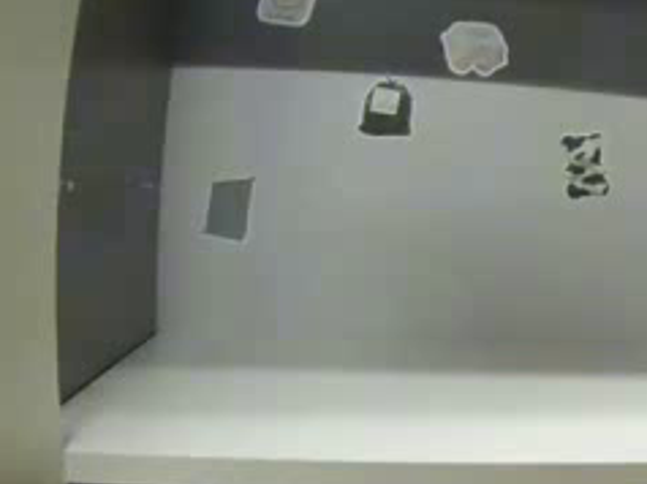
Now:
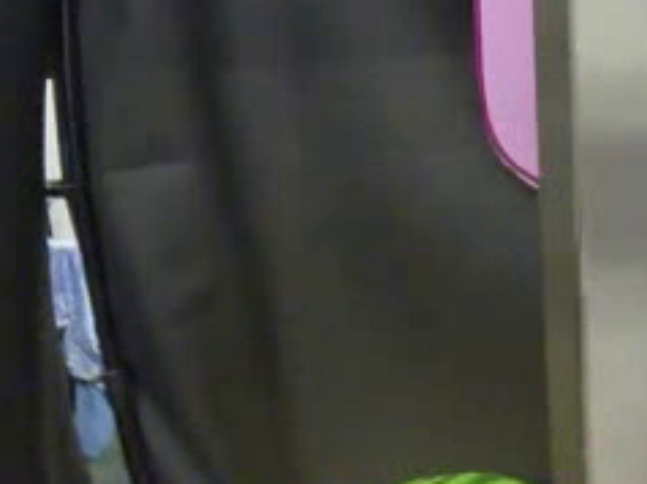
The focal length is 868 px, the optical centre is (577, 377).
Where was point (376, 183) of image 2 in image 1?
out of view
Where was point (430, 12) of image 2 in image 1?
hidden
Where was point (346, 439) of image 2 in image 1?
out of view
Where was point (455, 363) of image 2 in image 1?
out of view
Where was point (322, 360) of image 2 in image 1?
out of view
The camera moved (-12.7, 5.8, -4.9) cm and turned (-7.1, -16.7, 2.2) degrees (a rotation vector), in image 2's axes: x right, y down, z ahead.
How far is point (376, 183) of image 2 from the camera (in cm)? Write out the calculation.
Same point in image 1: out of view, so can't triangulate
Estimated depth ≈ 68.1 cm
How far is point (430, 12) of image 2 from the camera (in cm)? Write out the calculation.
Same point in image 1: hidden, so can't triangulate
Estimated depth ≈ 63.4 cm
